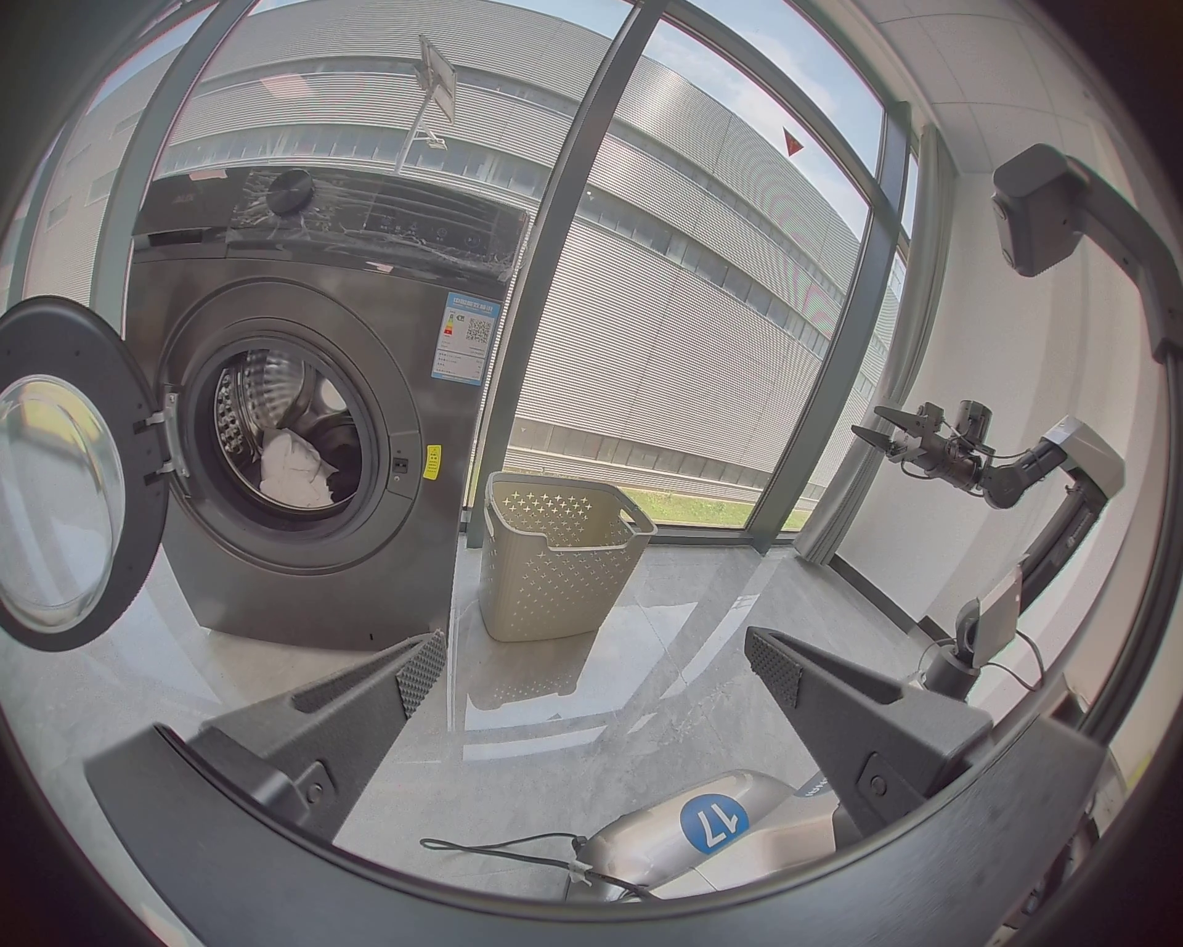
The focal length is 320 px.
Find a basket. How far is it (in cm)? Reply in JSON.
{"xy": [554, 555], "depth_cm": 63.0}
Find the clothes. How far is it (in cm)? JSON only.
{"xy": [294, 468], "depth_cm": 49.4}
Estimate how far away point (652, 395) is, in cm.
113.7
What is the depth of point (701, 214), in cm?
88.2
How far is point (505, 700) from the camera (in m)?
0.582
